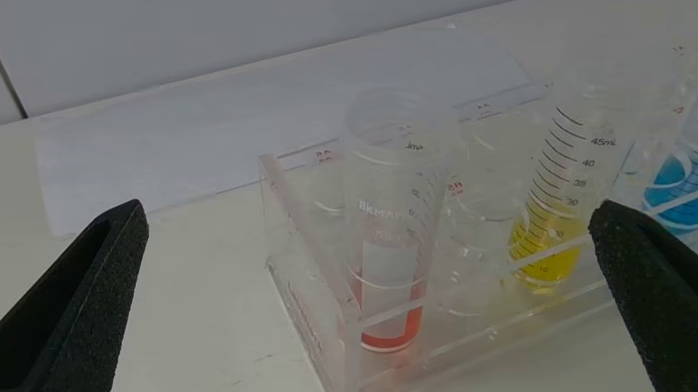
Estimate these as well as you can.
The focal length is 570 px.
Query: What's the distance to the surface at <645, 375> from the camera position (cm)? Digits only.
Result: 23.9
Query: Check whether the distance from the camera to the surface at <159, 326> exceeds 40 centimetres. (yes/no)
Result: no
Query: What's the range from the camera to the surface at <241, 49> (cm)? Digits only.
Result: 39.1
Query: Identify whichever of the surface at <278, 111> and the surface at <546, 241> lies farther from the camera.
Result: surface at <278, 111>
